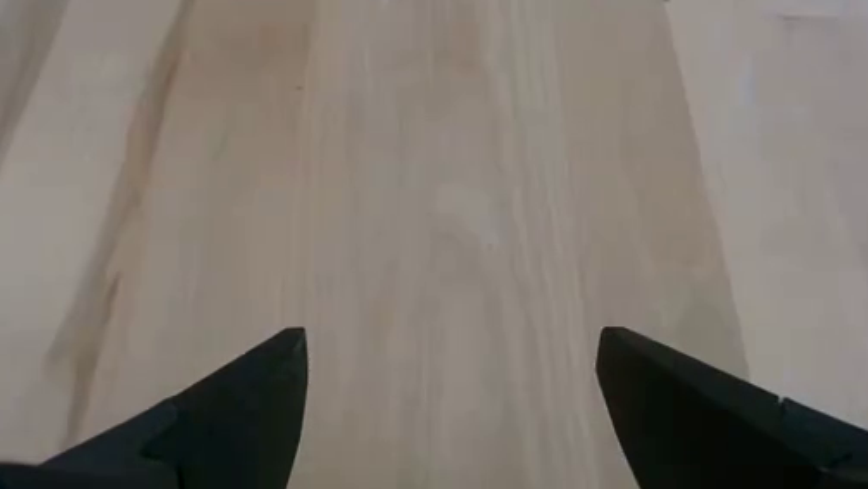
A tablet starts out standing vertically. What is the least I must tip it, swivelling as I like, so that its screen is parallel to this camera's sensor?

63°

